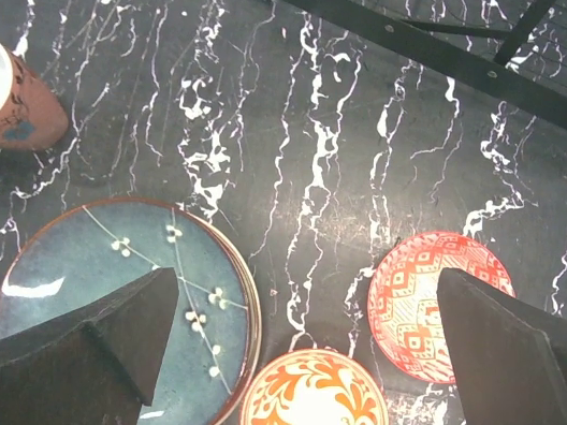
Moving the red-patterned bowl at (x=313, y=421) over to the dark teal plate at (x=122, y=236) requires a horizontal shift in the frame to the left.
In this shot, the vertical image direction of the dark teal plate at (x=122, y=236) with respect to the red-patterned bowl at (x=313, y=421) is up.
